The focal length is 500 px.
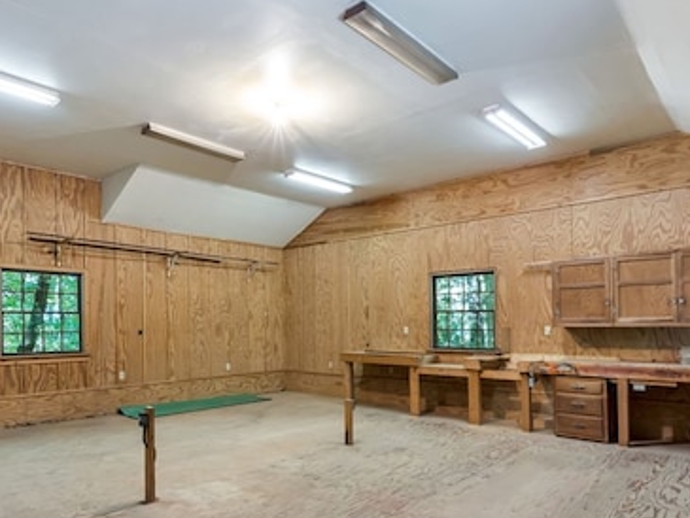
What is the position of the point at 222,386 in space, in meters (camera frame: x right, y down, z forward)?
(-2.11, 2.21, 8.30)

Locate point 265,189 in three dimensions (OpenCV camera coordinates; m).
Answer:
(-1.24, -1.03, 7.83)

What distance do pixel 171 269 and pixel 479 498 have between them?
235 inches

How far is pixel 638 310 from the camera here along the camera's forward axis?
17.4 feet

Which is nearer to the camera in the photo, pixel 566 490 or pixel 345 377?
pixel 566 490

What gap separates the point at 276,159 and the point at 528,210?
329 cm

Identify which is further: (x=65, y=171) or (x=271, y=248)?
(x=271, y=248)

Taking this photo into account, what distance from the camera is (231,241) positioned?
873 centimetres

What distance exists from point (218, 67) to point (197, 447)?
3.61 m

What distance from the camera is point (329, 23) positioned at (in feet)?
11.5

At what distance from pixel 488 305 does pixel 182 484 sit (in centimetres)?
463

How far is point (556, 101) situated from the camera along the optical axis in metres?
4.78

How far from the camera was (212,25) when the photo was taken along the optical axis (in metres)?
3.52

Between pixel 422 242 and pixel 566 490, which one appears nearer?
pixel 566 490

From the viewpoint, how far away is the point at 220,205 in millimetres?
7825

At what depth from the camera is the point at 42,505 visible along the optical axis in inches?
132

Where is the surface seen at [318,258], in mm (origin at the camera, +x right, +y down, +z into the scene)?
(-484, 22, 8975)

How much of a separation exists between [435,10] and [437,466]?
3.58m

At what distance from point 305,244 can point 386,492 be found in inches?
237

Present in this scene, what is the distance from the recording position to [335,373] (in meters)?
8.51

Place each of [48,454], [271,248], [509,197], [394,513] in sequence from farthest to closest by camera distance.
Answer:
[271,248] > [509,197] > [48,454] > [394,513]

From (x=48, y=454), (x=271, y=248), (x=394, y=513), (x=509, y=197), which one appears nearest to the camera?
(x=394, y=513)

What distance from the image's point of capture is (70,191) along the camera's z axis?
6872mm
